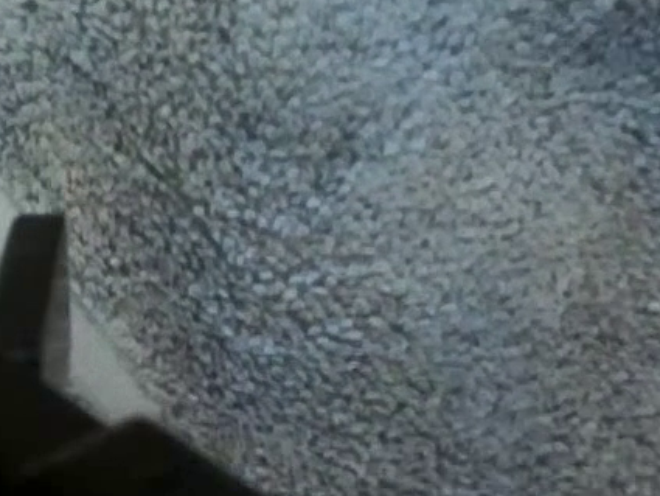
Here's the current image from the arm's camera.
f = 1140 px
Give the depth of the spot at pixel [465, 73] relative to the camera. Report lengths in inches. 8.6 in
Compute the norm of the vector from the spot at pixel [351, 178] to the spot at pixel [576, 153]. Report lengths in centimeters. 4.3 cm
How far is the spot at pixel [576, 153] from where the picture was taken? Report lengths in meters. 0.225 m
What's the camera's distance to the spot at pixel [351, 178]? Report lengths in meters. 0.223 m
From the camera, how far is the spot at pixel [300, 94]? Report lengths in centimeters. 21.7 cm
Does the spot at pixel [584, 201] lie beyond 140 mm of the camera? Yes
